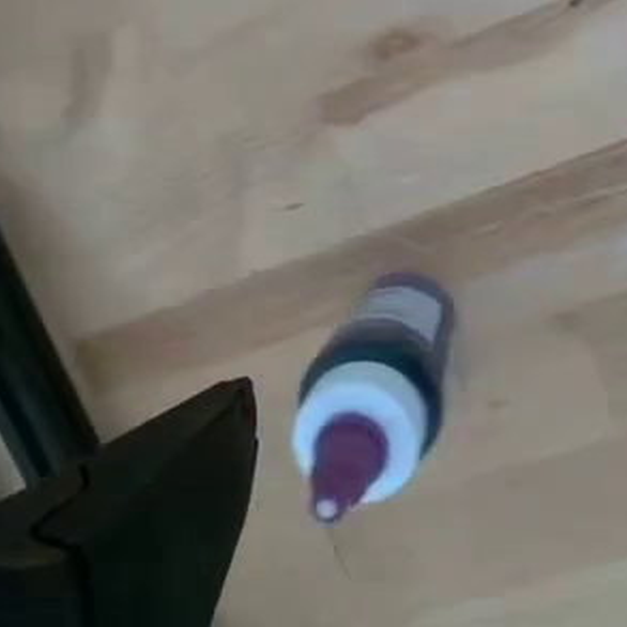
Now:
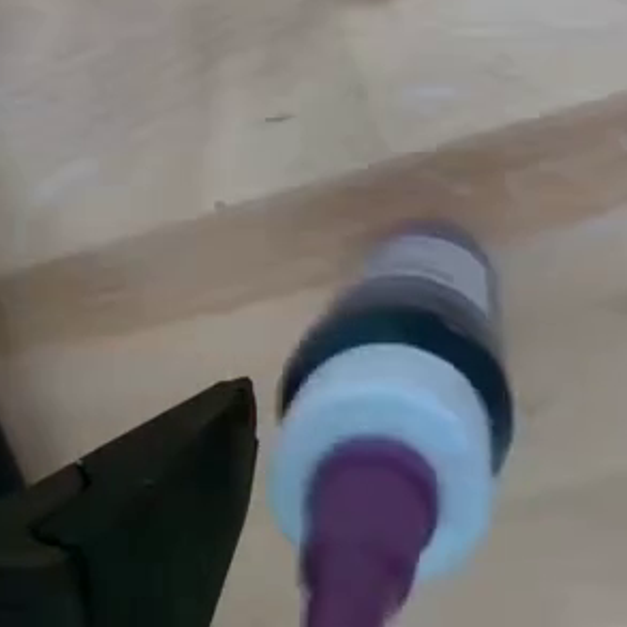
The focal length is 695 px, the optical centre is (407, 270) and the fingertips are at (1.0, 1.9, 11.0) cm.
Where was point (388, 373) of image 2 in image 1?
[359, 376]
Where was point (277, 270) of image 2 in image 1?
[296, 315]
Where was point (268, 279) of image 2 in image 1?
[290, 322]
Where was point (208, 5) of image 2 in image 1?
[235, 131]
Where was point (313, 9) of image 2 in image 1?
[309, 129]
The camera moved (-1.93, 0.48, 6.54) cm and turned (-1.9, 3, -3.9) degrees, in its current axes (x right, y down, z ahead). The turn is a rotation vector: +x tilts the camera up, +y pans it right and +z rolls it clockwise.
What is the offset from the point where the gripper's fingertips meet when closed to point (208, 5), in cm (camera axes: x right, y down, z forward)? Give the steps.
In image 1: (235, 131)
Lens distortion: small
Without the rotation = (235, 131) rotated by (1.9, -3, 3.9) degrees = (205, 92)
Parallax in y = 92 - 5 = 87 px
Pixels from centre = 92 - 270 = -178 px
Depth = (focal length * move down - pixels from centre * move ahead) / parallax = (695 * 0.48 - (-178) * 6.54) / 87 = (333.6 - (-1164.12)) / 87 = 1497.72 / 87 = 17.2 cm
Right of the camera = (x - centre x) * depth / focal length = (208 - 407) * 17.2 / 695 = -4.9 cm
Down from the camera = (y - centre y) * depth / focal length = (5 - 270) * 17.2 / 695 = -6.6 cm
From the fingertips = (right, down, depth) - fingertips = (-4.9, -6.6, 17.2) - (1.0, 1.9, 11.0) = (-5.9, -8.5, 6.2) cm
Would the fingertips close on that exact spot? no
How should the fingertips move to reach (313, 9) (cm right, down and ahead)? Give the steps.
In image 1: (309, 129)
Lens distortion: small
Without the rotation = (309, 129) rotated by (1.9, -3, 3.9) degrees = (282, 96)
Parallax in y = 96 - 9 = 87 px
Pixels from centre = 96 - 270 = -174 px
Depth = (focal length * move down - pixels from centre * move ahead) / parallax = (695 * 0.48 - (-174) * 6.54) / 87 = (333.6 - (-1137.96)) / 87 = 1471.56 / 87 = 16.9 cm
Right of the camera = (x - centre x) * depth / focal length = (313 - 407) * 16.9 / 695 = -2.3 cm
Down from the camera = (y - centre y) * depth / focal length = (9 - 270) * 16.9 / 695 = -6.3 cm
From the fingertips = (right, down, depth) - fingertips = (-2.3, -6.3, 16.9) - (1.0, 1.9, 11.0) = (-3.3, -8.2, 5.9) cm
Would the fingertips close on that exact spot? no
